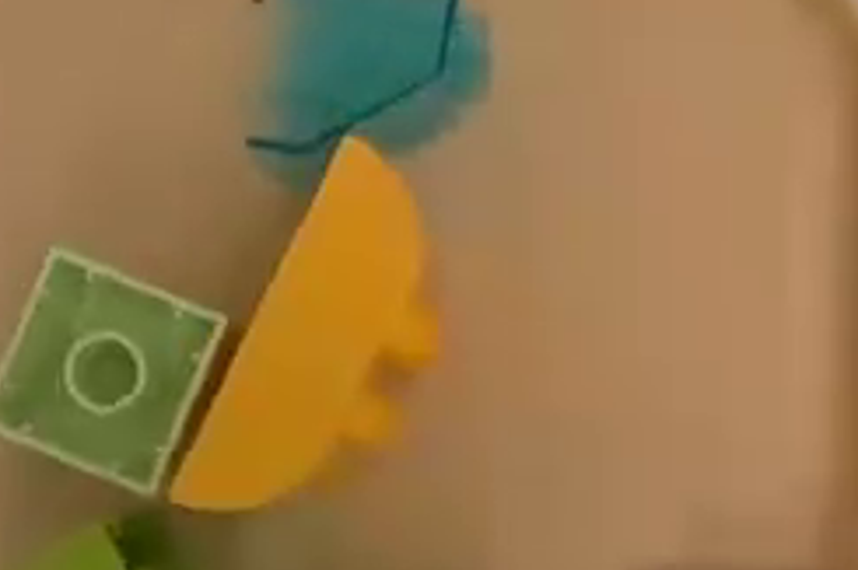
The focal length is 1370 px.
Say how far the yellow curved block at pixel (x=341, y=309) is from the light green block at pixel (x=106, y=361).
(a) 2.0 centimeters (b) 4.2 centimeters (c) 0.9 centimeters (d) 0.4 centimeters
b
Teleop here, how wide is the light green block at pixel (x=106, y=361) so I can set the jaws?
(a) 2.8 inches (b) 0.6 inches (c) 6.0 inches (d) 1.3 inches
d
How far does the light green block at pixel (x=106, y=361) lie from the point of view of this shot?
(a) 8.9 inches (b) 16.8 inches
a
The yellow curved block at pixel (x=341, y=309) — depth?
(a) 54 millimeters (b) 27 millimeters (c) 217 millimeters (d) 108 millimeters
c
